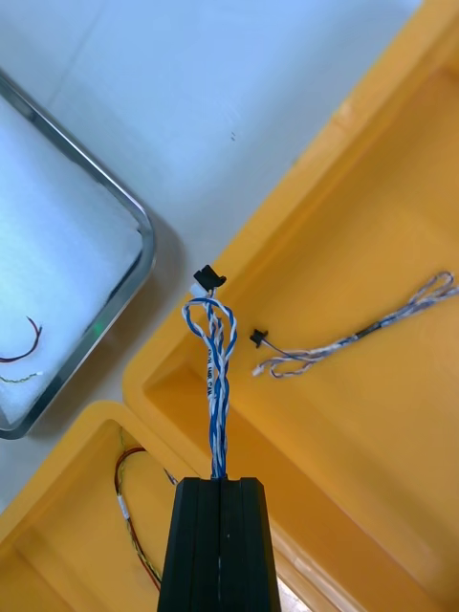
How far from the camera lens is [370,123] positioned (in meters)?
0.191

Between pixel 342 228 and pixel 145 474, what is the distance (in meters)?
0.268

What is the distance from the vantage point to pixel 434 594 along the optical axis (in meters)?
0.286

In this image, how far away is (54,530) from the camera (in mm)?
384

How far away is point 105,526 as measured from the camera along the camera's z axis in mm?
363

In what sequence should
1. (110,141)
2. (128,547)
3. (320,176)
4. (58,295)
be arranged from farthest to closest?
(128,547) → (58,295) → (110,141) → (320,176)

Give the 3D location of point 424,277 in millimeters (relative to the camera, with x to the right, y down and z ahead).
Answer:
(135, -19, 249)

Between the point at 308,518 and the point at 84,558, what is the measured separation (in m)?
0.255

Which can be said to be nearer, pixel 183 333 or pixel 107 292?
pixel 183 333

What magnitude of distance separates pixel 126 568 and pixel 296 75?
0.451m

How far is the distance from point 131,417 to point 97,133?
8.70 inches

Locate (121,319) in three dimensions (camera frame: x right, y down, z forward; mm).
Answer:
(-85, 12, 323)

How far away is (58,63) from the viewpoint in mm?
296

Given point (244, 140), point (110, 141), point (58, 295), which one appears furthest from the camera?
point (58, 295)

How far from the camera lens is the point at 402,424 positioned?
269 millimetres

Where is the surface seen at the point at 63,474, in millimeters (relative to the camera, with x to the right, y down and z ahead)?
(-124, 133, 294)

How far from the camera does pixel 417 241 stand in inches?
9.72

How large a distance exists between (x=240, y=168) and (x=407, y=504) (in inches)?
10.93

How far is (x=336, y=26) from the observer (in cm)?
24.0

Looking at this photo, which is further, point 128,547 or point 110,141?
point 128,547

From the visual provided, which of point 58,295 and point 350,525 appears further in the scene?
point 58,295

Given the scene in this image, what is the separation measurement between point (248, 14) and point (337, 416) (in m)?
0.290

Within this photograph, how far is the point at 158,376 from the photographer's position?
0.258m
